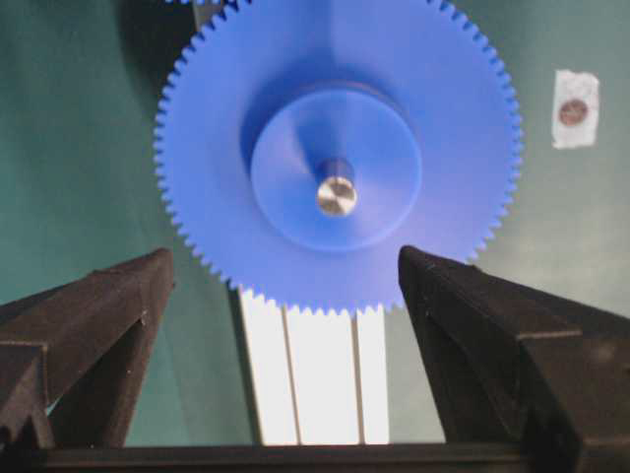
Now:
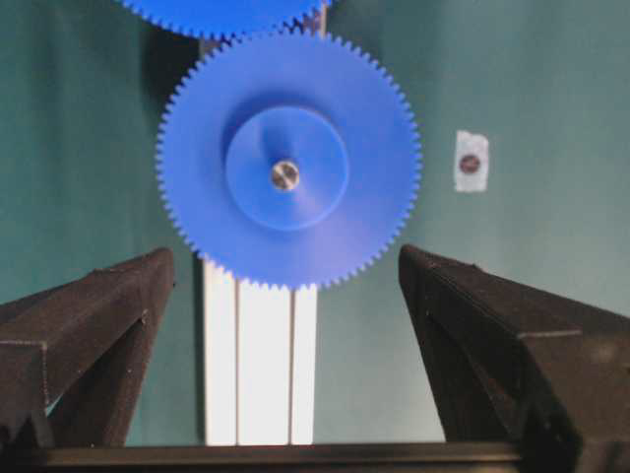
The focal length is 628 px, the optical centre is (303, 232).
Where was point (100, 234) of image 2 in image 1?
[106, 247]
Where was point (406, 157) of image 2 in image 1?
[501, 137]
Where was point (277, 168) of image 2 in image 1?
[324, 188]
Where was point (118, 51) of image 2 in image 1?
[85, 15]
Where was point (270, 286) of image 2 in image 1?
[325, 311]
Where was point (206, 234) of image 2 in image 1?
[236, 263]
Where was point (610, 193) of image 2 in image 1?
out of view
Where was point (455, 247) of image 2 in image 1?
[554, 219]
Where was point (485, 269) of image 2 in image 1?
[593, 240]
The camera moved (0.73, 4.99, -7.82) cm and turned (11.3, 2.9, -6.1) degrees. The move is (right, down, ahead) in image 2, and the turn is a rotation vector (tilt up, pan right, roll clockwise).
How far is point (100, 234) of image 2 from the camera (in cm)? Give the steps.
In image 1: (106, 247)
Lens distortion: small
With the camera's turn undone = (106, 247) rotated by (-11.3, -2.9, 6.1) degrees = (59, 350)
Shift in y = 350 - 234 = 116 px
Pixels from centre = 350 - 232 = 118 px
Depth = (focal length * move down - pixels from centre * move ahead) / shift = (628 * 4.99 - 118 * (-7.82)) / 116 = (3133.72 - (-922.76)) / 116 = 4056.48 / 116 = 35.0 cm
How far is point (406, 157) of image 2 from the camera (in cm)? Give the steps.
In image 1: (501, 137)
Lens distortion: small
With the camera's turn undone = (501, 137) rotated by (-11.3, -2.9, 6.1) degrees = (468, 281)
Shift in y = 281 - 157 = 124 px
Pixels from centre = 281 - 232 = 49 px
Depth = (focal length * move down - pixels from centre * move ahead) / shift = (628 * 4.99 - 49 * (-7.82)) / 124 = (3133.72 - (-383.18)) / 124 = 3516.9 / 124 = 28.4 cm
